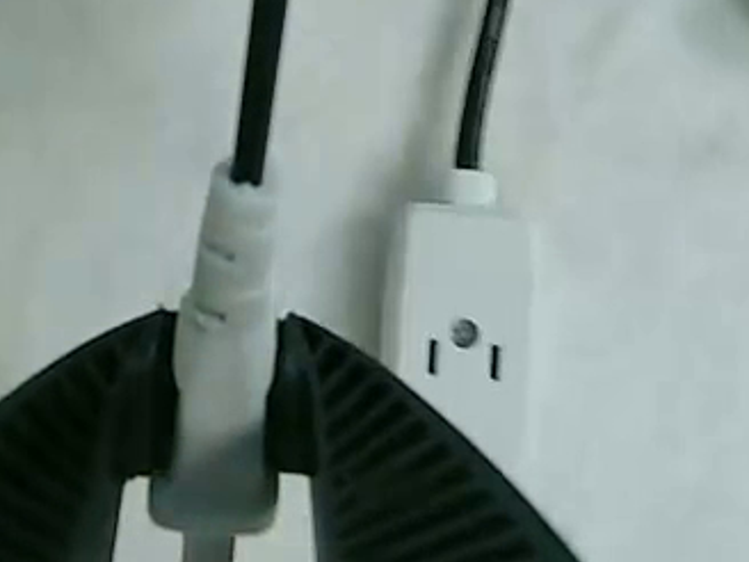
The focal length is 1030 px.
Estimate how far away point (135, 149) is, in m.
0.23
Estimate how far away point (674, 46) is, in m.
0.22
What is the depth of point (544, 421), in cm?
21.7
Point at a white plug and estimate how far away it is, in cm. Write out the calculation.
Position in the image: (457, 302)
Endpoints: (385, 319), (529, 322)
Size in pixels = sqrt((529 - 385)^2 + (322 - 319)^2) = 144 px
Real size ≈ 2.9 cm
Depth = focal length * real size / size in pixels = 1030 * 2.9 / 144 = 20.7 cm
